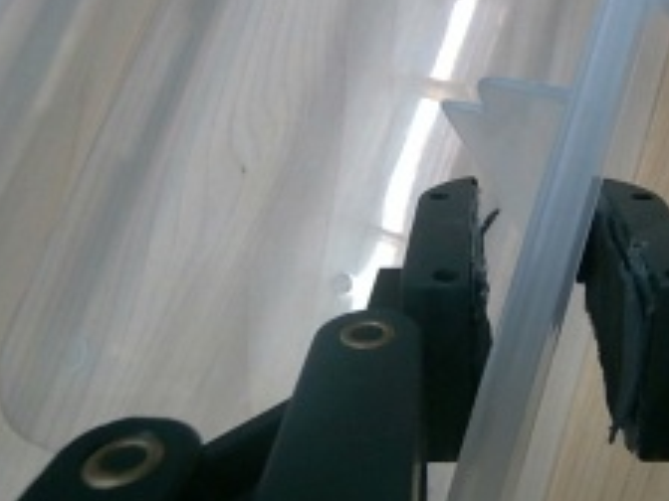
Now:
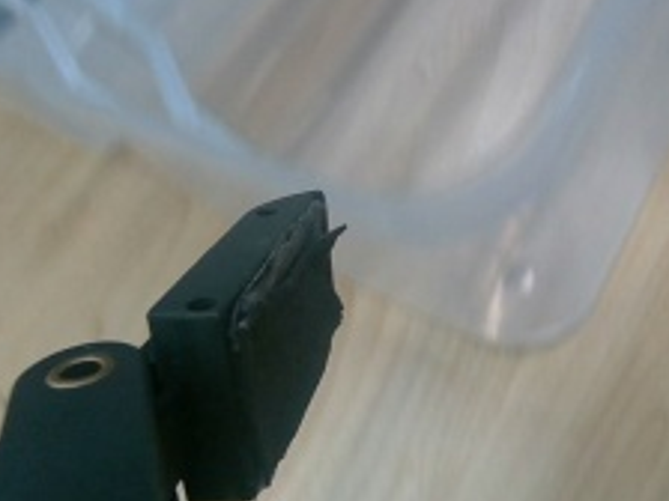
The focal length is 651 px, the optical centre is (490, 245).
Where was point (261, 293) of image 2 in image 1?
on the gripper
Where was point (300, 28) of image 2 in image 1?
[52, 95]
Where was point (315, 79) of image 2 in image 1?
[87, 181]
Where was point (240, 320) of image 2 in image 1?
on the gripper
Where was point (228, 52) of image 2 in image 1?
out of view
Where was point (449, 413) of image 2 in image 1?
out of view
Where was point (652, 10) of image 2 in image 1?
[555, 40]
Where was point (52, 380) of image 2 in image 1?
on the gripper
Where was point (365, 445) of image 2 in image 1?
out of view
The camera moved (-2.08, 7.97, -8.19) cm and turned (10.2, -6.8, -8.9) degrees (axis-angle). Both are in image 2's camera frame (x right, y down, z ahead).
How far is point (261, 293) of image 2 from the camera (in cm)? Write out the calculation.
Match in image 1: it moves with the camera, so can't triangulate
Depth by eye ≈ 7.9 cm
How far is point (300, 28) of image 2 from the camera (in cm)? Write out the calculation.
Match in image 1: (52, 95)
Lens distortion: small
Corrected for the turn = (52, 95) rotated by (-10.2, 6.8, 8.9) degrees = (184, 165)
Parallax in y = 165 - 28 = 137 px
Pixels from centre = 165 - 245 = -80 px
Depth = (focal length · move down - pixels from centre · move ahead) / parallax = (651 · 7.97 - (-80) · (-8.19)) / 137 = (5188.47 - 655.2) / 137 = 4533.27 / 137 = 33.1 cm
